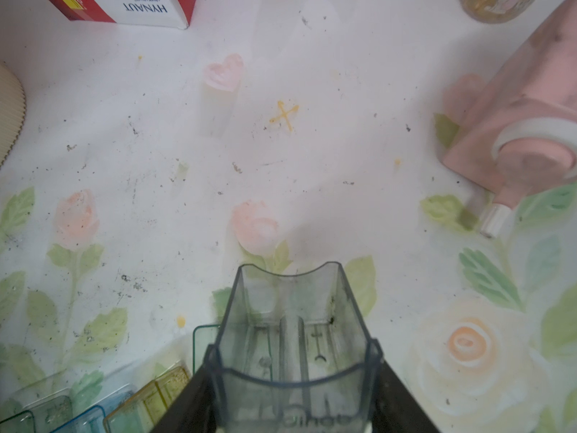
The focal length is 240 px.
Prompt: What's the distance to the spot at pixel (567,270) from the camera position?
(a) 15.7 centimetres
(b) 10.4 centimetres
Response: a

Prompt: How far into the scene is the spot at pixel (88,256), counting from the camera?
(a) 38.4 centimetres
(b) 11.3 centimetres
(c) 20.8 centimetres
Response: c

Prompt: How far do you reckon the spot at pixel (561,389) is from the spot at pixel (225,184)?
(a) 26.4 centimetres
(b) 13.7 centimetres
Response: a

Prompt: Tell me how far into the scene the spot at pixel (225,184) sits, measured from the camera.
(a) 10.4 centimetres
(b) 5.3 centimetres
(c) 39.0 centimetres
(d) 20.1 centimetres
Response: d

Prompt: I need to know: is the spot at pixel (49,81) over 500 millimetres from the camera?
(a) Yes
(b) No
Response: b

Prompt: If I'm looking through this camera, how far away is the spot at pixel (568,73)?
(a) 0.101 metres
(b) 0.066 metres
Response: a

